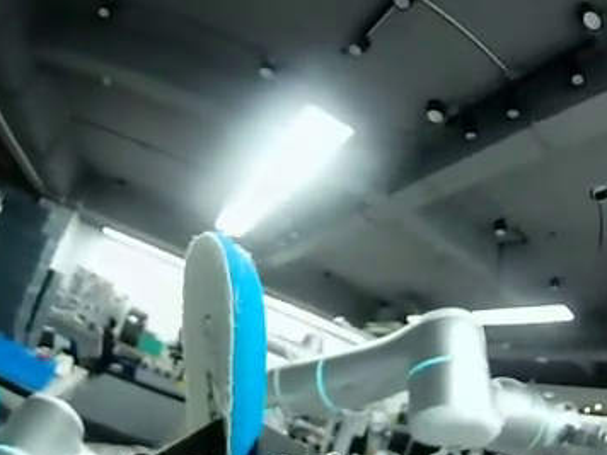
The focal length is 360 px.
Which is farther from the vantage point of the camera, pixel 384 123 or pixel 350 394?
pixel 384 123

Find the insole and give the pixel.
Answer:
[231, 374]

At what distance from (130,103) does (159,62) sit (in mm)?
723

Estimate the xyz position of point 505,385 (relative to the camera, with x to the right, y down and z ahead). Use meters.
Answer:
(0.340, 0.230, 0.476)

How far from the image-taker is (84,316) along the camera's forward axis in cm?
381.9

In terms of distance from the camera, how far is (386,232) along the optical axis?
3646mm

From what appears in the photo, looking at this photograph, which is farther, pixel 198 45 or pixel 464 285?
pixel 464 285

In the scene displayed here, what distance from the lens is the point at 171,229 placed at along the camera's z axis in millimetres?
4703

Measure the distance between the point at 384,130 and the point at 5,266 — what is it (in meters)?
2.581

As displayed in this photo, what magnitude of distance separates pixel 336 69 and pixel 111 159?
3119 millimetres

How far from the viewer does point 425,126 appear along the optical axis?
240.6cm

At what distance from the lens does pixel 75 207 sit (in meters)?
4.382

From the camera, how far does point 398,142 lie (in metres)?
2.640

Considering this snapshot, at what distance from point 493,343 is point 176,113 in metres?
5.182

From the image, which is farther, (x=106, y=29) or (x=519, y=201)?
(x=519, y=201)

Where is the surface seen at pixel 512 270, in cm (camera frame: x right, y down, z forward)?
(230.0, 34.1, 344.7)

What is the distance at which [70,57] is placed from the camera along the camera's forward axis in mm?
2481

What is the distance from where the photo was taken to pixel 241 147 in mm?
3247
